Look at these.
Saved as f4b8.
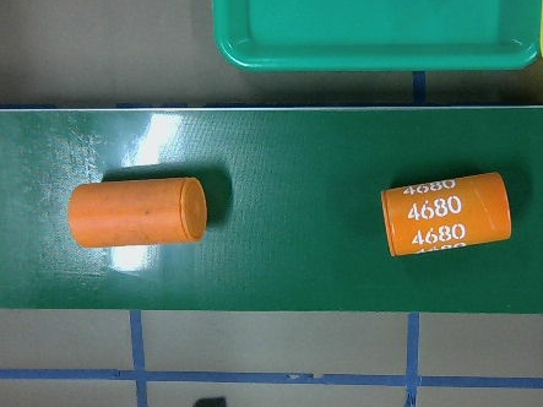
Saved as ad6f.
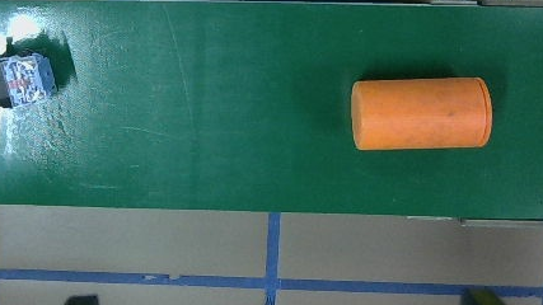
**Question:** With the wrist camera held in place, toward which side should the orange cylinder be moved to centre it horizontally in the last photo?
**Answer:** Left.

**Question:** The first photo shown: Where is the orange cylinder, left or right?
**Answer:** Right.

